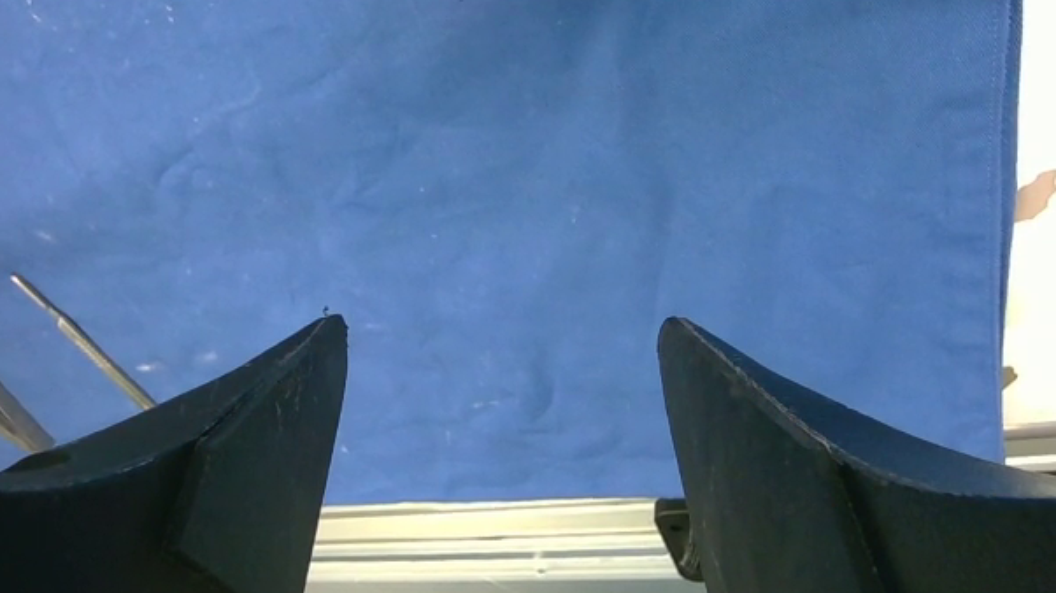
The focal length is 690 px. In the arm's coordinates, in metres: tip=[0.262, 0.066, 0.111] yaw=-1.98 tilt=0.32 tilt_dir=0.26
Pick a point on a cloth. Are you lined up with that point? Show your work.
Cloth: at (513, 83)
Where the gripper would land: (564, 132)
Offset right in the image ≈ -0.017 m
Offset up in the image ≈ 0.017 m
Image right, in the arm's axes = (cos(yaw), sin(yaw)) = (cos(-1.98), sin(-1.98)) = (-0.398, -0.917)
Image up, in the arm's axes = (-sin(yaw), cos(yaw)) = (0.917, -0.398)
Move = offset right · image right + offset up · image up = -0.017 · (-0.398, -0.917) + 0.017 · (0.917, -0.398) = (0.022, 0.009) m
Goal = tip + move = (0.262, 0.066) + (0.022, 0.009) = (0.284, 0.075) m
Length of the move = √(0.022² + 0.009²) = 0.024 m
Lined up (within 0.02 m)? 0.024 ≥ 0.02, so no
